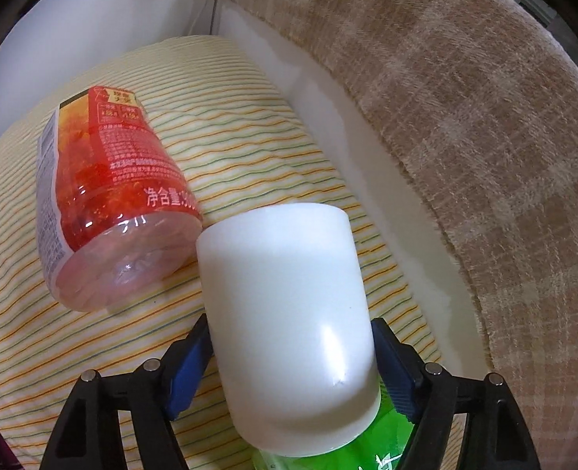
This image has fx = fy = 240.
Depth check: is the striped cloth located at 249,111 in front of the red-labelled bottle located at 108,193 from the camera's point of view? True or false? false
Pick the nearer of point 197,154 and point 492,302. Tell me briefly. Closer: point 492,302
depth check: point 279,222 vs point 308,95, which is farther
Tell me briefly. Farther: point 308,95
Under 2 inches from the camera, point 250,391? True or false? false
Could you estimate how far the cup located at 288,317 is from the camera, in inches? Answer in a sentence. I'd say 3.0 inches.
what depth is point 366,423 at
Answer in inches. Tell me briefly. Maybe 2.9 inches.
